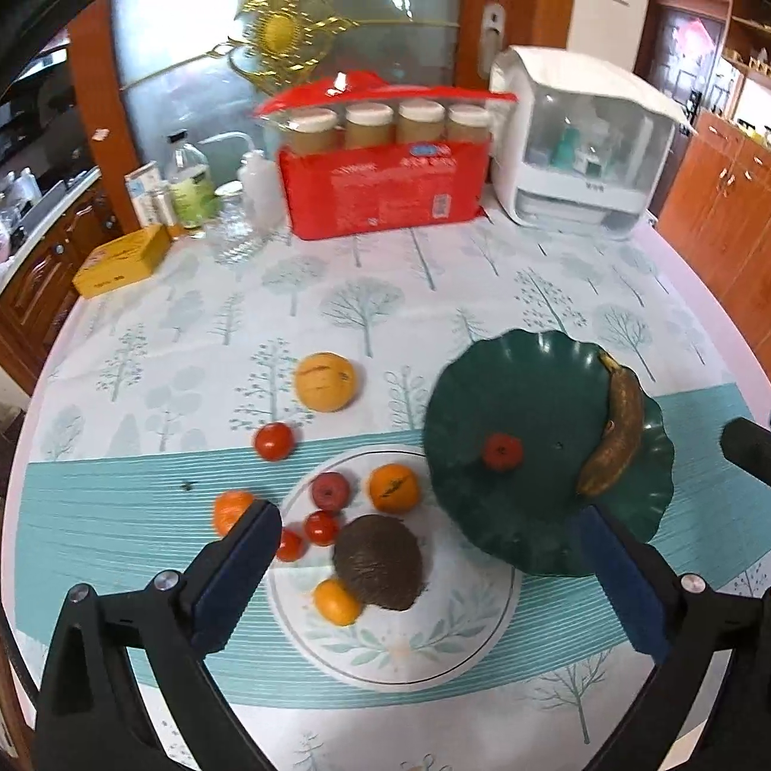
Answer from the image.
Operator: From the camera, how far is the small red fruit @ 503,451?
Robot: 28.3 cm
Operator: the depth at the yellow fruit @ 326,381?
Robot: 29.2 cm
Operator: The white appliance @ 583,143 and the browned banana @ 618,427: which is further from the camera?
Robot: the white appliance
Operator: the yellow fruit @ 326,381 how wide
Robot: 6.0 cm
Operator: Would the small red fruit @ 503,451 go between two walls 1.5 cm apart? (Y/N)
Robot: N
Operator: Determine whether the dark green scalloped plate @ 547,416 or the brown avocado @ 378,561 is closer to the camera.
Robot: the brown avocado
